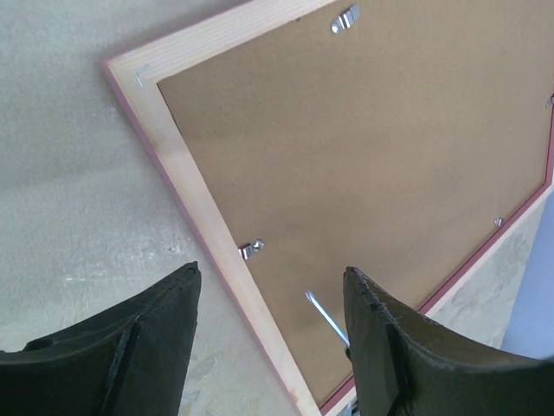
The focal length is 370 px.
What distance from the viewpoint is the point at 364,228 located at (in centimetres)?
30.3

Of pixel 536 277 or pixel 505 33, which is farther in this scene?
pixel 536 277

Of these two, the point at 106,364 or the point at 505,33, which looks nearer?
the point at 106,364

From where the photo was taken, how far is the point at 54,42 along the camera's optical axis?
0.516 ft

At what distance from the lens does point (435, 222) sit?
14.25 inches

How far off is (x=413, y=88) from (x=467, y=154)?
0.116m

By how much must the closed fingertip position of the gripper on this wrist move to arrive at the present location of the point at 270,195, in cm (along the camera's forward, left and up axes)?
(9.5, 0.2, 3.4)

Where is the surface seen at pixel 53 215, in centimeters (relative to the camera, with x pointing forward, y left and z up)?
(17.7, 10.4, -0.4)

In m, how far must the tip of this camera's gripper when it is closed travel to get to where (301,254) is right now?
0.128

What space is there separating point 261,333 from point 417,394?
0.228 meters

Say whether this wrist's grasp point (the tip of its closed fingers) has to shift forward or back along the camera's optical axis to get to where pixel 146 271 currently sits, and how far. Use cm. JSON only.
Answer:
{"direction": "forward", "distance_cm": 6.3}

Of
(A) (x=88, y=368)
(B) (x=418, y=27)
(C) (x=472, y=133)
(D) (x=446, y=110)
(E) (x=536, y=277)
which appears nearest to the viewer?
(A) (x=88, y=368)

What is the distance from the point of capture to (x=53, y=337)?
7.9 cm

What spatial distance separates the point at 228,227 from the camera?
0.762 feet

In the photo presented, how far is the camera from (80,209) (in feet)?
0.599

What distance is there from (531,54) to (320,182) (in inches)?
11.59

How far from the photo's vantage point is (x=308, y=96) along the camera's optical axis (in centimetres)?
23.6

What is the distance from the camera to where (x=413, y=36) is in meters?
0.271

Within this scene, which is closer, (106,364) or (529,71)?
(106,364)

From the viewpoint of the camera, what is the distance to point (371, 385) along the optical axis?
0.093 meters

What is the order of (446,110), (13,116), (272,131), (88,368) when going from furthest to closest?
1. (446,110)
2. (272,131)
3. (13,116)
4. (88,368)

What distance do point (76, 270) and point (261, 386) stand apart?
7.05 inches

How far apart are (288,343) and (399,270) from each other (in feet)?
0.426

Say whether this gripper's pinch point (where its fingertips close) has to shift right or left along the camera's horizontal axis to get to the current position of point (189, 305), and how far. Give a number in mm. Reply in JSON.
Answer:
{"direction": "left", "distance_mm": 28}

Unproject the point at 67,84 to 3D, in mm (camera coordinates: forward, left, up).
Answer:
(164, 91, 53)

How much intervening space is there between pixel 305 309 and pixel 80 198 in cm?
18.6

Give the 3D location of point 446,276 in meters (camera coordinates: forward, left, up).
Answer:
(0.412, -0.192, -0.077)
